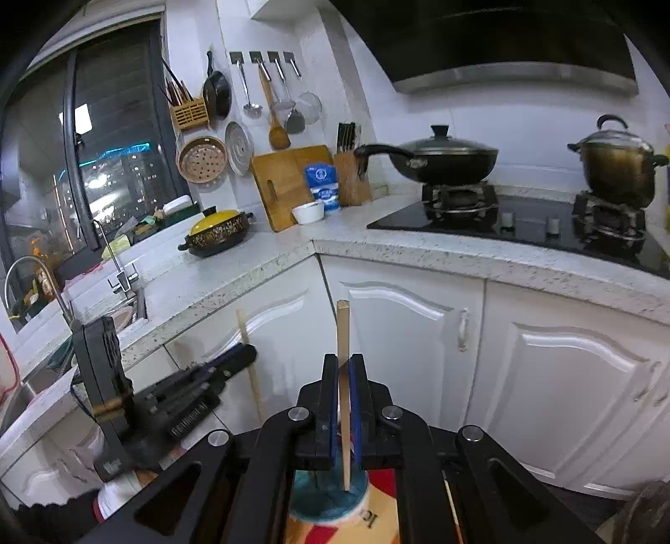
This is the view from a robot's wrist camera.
Q1. Tell me how far it is between the point at (x=324, y=515) and the point at (x=413, y=129). Report lengths in millimetres. A rough figure will do. Number only.
A1. 1146

Q2. how far away is the point at (x=302, y=457) from the camera in this shot
Report lengths in millimetres. A rough figure will do. Number only.
A2. 66

Q3. Compute the depth of the point at (x=221, y=182) in camera coordinates. Report lengths in millimetres. A rough figure will do. Number only.
A3. 958

Q4. Quick one: the point at (x=467, y=211) nearer the lens than the point at (x=413, y=129)? Return a boolean.
A4. True

Q5. What depth does the camera see the point at (x=419, y=370) at, in millimetres? A rough figure will do. Number only.
A5. 652

Q6. ok so the point at (x=324, y=515) and the point at (x=414, y=105), which one is further away from the camera in this shot
A6. point at (x=414, y=105)

